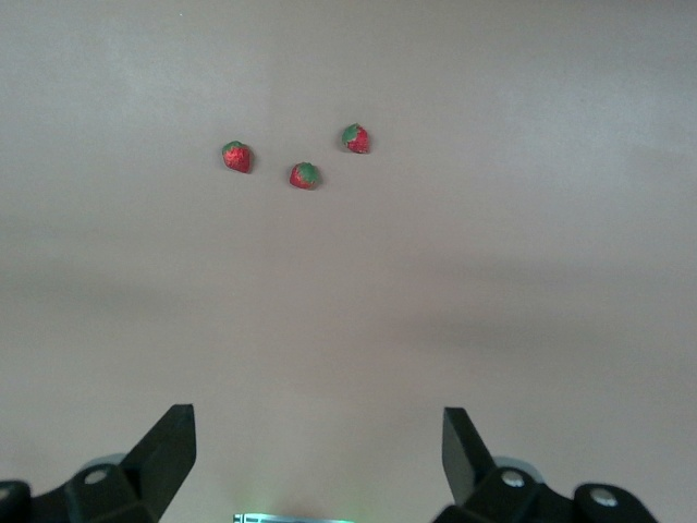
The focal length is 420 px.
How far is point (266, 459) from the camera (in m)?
0.656
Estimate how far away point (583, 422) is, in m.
0.647
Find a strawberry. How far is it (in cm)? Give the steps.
Location: (237, 157)
Endpoints: (233, 169), (241, 143)
Size in pixels = sqrt((241 - 233)**2 + (169 - 143)**2) = 27 px
Actual size ~ 3.3 cm
Depth = focal length * actual size / size in pixels = 420 * 3.3 / 27 = 51.3 cm
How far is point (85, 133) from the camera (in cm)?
52.4
